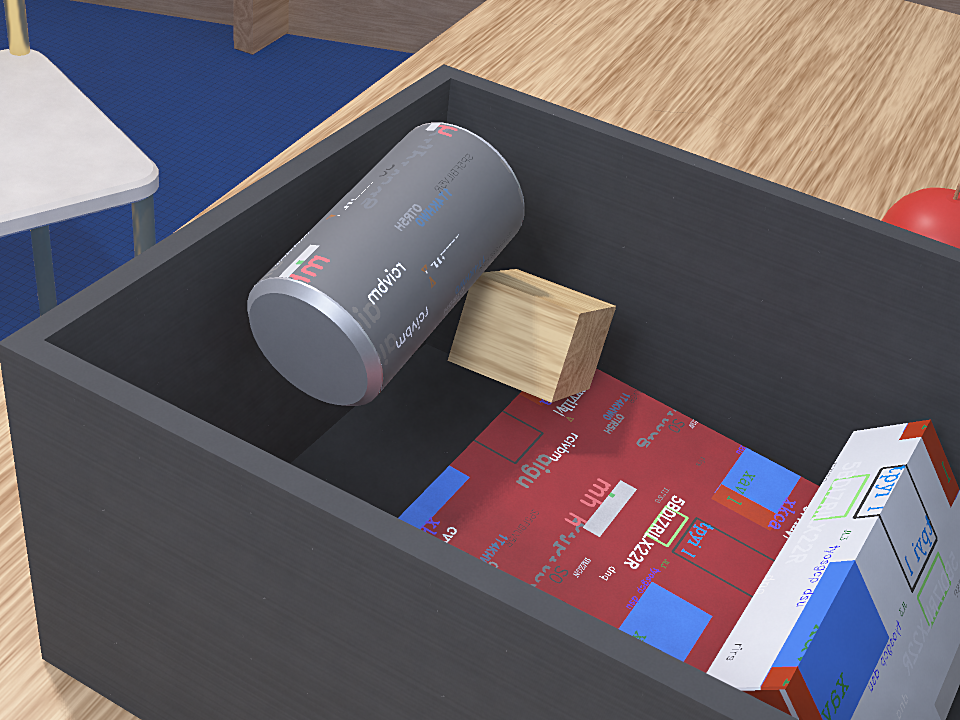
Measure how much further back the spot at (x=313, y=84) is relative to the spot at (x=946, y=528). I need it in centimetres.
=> Roughly 234.4 cm.
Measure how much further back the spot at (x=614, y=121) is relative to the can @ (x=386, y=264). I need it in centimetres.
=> Roughly 49.8 cm.
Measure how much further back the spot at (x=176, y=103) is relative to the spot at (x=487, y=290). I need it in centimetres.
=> Roughly 221.3 cm.
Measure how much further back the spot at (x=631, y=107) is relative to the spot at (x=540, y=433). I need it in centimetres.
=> Roughly 43.8 cm.
